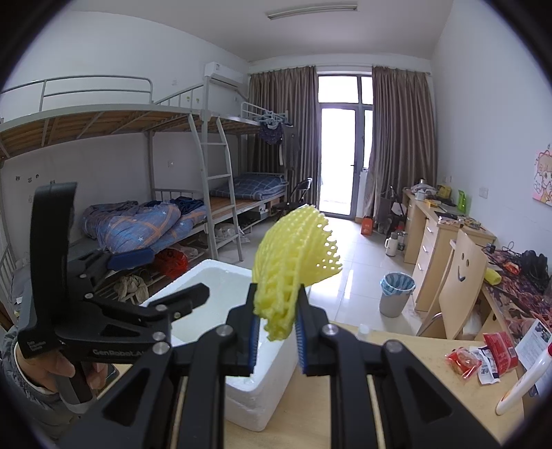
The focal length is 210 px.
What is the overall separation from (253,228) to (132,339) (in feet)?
9.896

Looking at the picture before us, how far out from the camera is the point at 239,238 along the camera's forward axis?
2.126 meters

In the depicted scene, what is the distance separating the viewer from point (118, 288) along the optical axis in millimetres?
1324

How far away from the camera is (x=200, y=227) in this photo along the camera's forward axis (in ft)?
6.064

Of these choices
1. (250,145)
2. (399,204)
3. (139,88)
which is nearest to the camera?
(139,88)

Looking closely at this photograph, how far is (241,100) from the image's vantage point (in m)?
3.351

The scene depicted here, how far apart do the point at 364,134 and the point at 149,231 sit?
130.89 inches

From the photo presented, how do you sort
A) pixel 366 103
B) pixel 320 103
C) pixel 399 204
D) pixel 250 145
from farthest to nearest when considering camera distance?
1. pixel 250 145
2. pixel 320 103
3. pixel 366 103
4. pixel 399 204

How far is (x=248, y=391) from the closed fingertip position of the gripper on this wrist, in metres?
0.093

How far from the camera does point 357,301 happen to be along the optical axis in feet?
5.127

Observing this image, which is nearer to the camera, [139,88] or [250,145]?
[139,88]

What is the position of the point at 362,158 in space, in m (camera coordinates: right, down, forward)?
(1.421, -1.272, 3.148)

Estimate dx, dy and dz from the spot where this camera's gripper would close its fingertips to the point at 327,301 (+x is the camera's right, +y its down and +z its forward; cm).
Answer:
(40.3, 48.5, 146.6)

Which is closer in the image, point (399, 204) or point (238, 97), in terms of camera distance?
point (399, 204)

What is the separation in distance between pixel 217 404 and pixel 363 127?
3.731m

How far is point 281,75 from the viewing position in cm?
301.2

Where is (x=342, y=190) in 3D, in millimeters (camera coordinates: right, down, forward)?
(1136, -772, 3491)

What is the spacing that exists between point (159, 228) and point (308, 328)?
147.2 centimetres

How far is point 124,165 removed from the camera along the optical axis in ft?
5.999

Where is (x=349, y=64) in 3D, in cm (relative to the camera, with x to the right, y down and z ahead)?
(121.8, -284.6, 251.6)

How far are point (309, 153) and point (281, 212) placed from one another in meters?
1.116

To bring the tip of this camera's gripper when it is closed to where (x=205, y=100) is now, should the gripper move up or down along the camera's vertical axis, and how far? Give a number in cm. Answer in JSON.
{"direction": "up", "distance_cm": 124.7}

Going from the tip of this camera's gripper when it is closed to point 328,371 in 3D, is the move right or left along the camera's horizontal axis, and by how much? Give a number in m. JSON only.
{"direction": "right", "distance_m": 0.018}

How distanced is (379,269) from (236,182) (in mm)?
2460

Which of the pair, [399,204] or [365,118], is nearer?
[399,204]

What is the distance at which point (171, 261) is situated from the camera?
66.10 inches

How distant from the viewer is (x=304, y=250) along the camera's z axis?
11.8 cm
